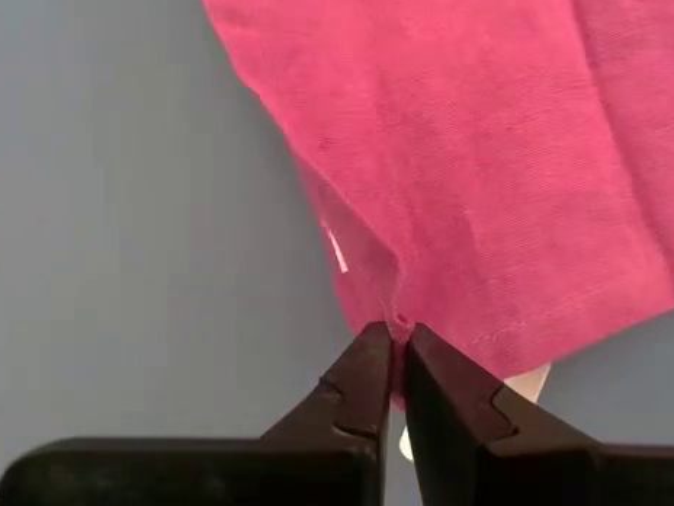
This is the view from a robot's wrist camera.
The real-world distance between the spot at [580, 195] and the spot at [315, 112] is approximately 3.3 inches.
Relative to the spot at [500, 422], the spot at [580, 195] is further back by 3.0 inches.
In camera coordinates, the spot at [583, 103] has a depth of 5.4 inches.
